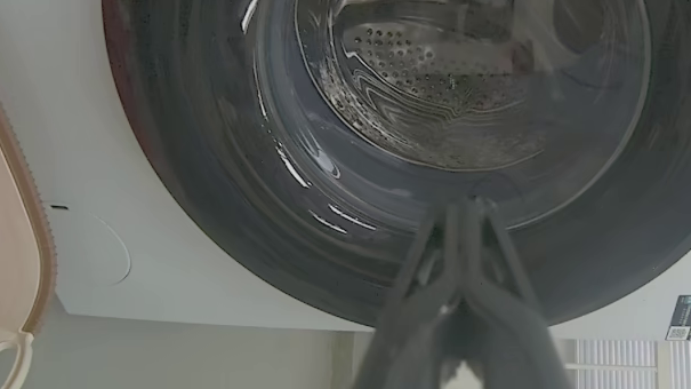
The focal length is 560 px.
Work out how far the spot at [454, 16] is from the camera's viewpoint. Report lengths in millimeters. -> It's 458 millimeters away.
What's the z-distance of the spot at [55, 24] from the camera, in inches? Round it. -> Depth: 20 inches.
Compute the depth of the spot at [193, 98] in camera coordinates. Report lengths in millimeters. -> It's roughly 466 millimeters from the lens.
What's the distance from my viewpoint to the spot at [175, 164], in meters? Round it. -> Looks like 0.49 meters.
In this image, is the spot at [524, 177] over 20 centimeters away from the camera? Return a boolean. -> True
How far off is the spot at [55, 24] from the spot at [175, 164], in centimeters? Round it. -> ~15 centimeters
